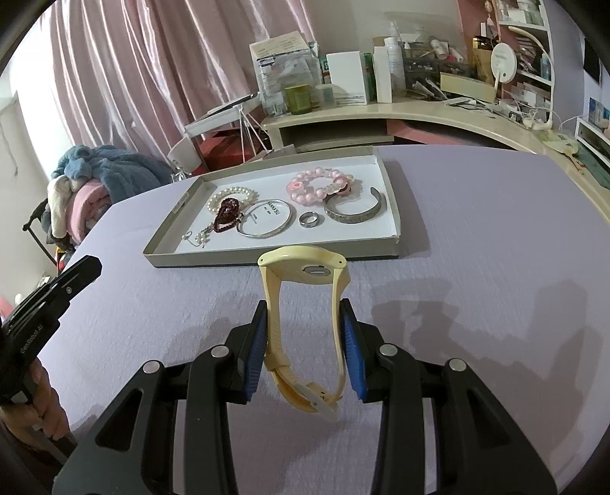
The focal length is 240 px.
The spot at (315, 196) is at a depth of 10.5 inches.
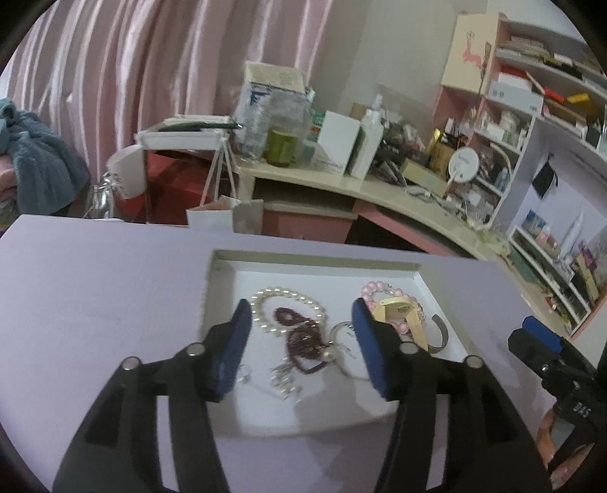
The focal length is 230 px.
The spot at (121, 272) is at a depth of 8.2 inches.
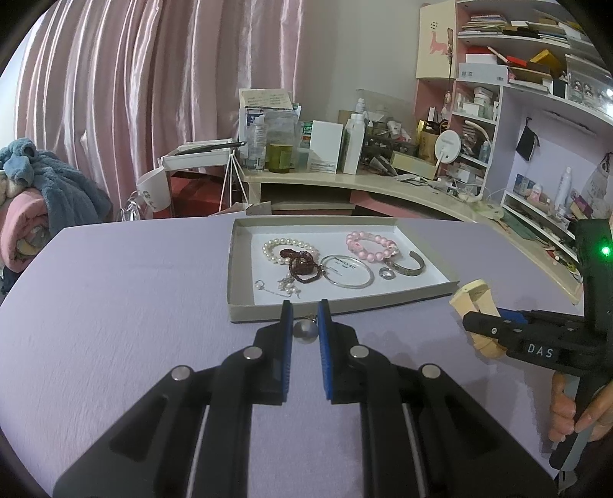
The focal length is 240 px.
The spot at (193, 219) is at a depth of 16.1 inches.
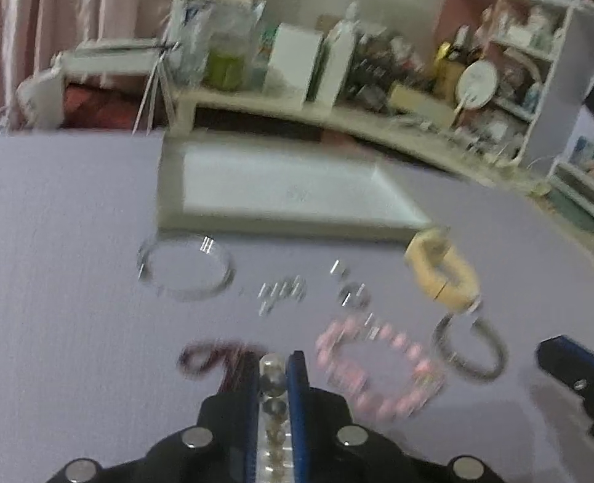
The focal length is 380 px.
The spot at (14, 311) is at a depth of 7.7 inches.
